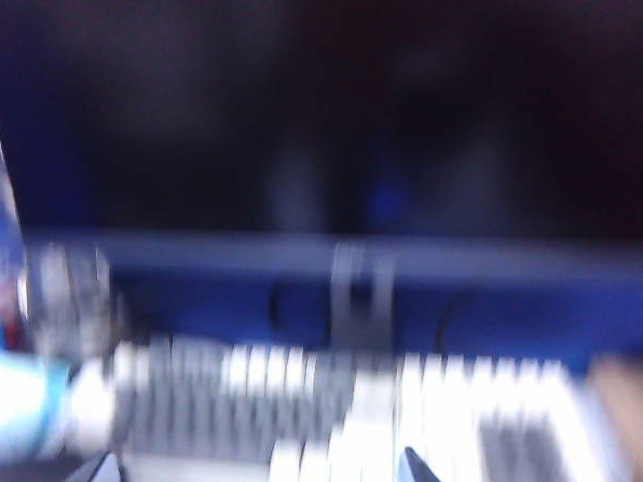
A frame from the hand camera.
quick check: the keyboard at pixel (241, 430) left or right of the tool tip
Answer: I'd say left.
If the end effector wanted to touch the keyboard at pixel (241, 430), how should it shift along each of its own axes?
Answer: Shift 0.048 m left, 0.255 m down and 0.210 m forward.
